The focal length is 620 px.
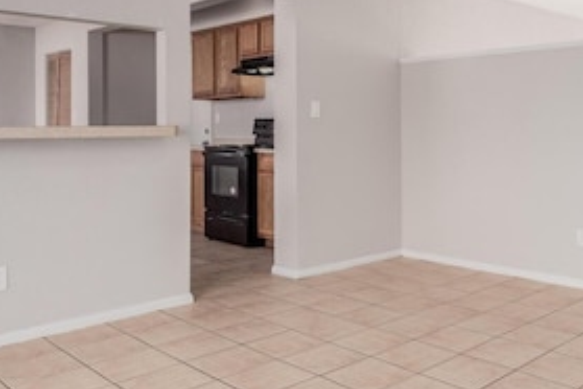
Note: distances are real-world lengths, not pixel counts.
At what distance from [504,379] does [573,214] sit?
1.86 metres

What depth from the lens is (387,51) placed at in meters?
5.28

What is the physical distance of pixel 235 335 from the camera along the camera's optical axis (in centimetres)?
363

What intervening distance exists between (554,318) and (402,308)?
932 mm

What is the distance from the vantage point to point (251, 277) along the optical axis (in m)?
5.01

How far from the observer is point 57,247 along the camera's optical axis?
152 inches

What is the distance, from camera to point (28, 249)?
3.78 m

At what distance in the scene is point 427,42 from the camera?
18.4ft

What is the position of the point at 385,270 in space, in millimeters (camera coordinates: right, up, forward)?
(763, -594, 4950)

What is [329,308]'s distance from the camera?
13.2 feet

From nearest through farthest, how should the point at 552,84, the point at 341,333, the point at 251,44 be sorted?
the point at 341,333 → the point at 552,84 → the point at 251,44

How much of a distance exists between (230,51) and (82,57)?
5.32 feet

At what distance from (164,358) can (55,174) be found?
1239mm

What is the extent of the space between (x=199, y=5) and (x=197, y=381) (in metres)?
4.82

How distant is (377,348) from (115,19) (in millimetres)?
2448

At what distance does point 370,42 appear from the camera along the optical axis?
516 centimetres

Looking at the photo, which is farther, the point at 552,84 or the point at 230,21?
the point at 230,21

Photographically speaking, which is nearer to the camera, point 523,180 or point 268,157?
point 523,180

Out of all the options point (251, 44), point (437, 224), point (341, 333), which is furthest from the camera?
point (251, 44)

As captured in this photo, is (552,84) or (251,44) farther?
(251,44)

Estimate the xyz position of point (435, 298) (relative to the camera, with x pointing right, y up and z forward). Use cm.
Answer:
(97, -68, 412)

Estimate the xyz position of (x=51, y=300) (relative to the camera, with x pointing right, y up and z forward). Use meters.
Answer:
(-1.28, -0.56, 3.88)

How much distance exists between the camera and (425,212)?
5.26 metres
